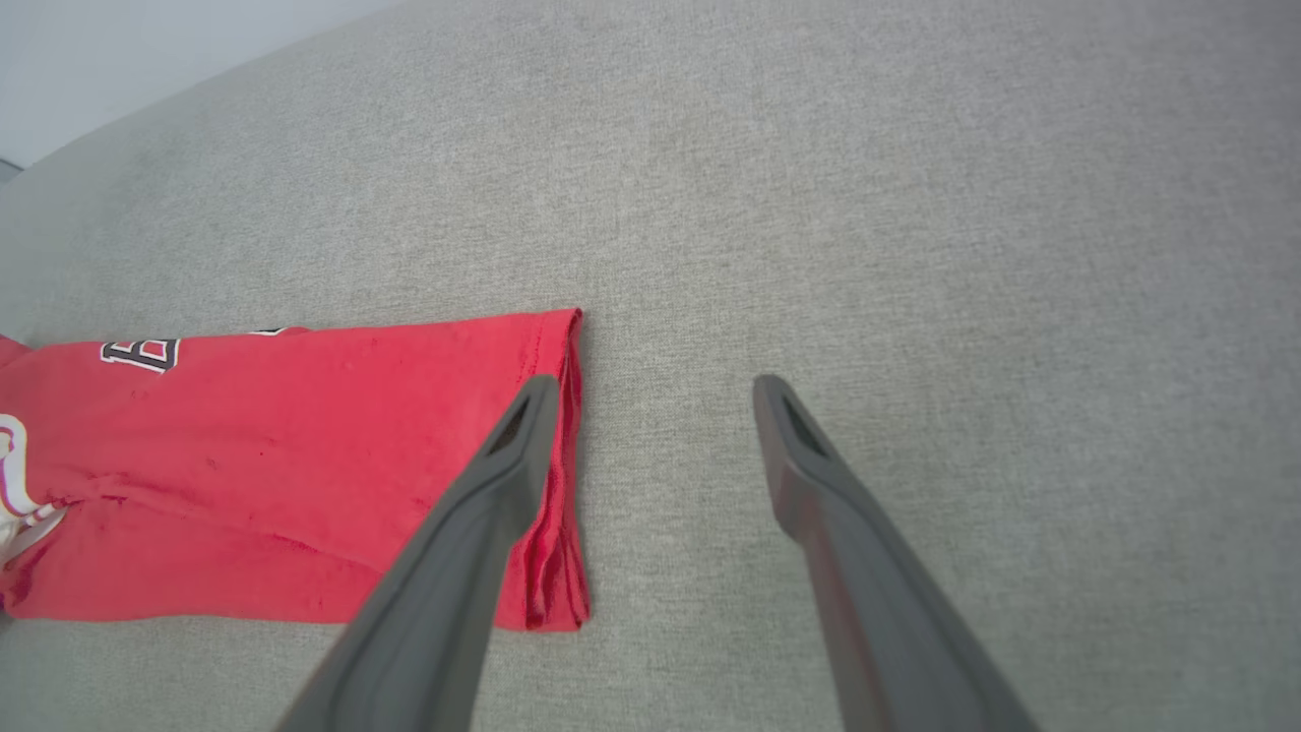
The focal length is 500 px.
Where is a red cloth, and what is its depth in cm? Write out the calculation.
Position in the image: (250, 455)
Edge pixels: (287, 330), (295, 621)
Size in the image = sqrt((295 - 287)^2 + (621 - 330)^2) = 291 px
Real size ≈ 13.3 cm
Distance from the camera = focal length * real size / size in the image = 500 * 13.3 / 291 = 22.9 cm
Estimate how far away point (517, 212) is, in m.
0.236
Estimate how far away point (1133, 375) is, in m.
0.159
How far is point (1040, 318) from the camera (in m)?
0.170
